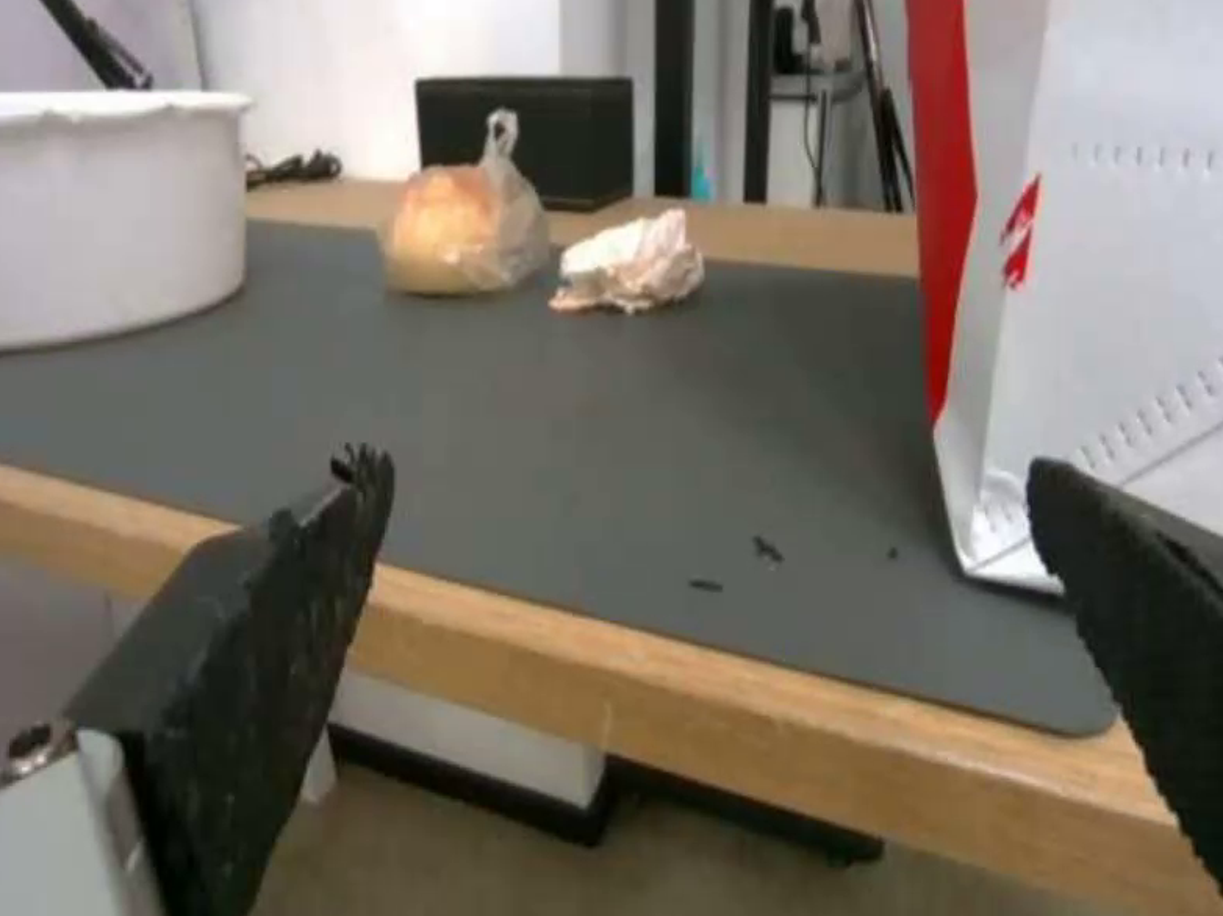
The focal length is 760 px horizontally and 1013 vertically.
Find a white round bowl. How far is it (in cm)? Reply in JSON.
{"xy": [61, 207], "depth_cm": 38.8}
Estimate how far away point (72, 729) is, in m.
0.069
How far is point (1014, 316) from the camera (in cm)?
21.6
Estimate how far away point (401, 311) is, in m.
0.466
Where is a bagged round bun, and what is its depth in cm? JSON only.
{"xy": [459, 227], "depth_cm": 48.2}
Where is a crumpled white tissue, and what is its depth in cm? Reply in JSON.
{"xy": [629, 264], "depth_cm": 46.5}
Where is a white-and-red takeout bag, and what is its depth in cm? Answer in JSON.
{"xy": [1195, 232], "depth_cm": 18.7}
